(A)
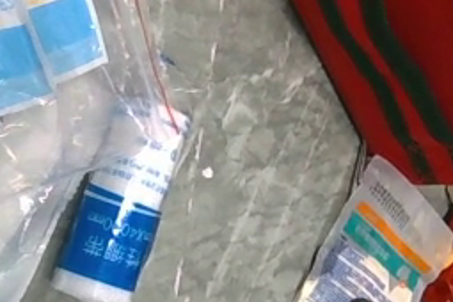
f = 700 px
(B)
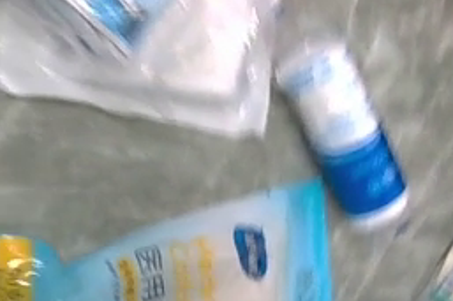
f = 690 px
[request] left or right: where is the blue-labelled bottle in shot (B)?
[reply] right
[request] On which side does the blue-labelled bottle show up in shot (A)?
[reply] left
